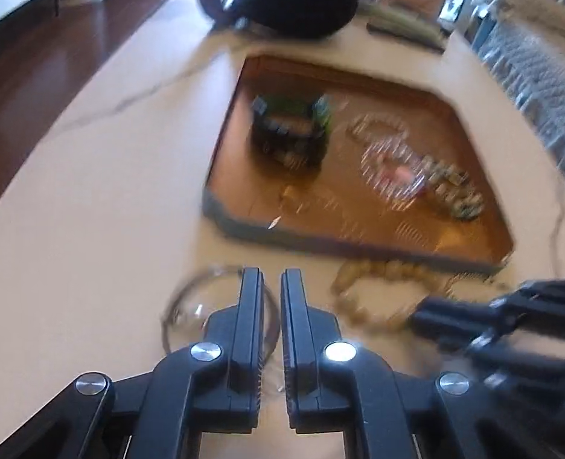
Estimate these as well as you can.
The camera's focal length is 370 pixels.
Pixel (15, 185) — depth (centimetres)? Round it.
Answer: I'd say 22 centimetres.
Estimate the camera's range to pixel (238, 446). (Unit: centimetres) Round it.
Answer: 16 centimetres.
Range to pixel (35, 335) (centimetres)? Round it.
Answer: It's about 17 centimetres away.
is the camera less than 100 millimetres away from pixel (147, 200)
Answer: no
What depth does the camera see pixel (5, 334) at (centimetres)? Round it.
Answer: 16 centimetres or so.
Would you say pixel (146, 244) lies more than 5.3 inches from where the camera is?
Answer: yes
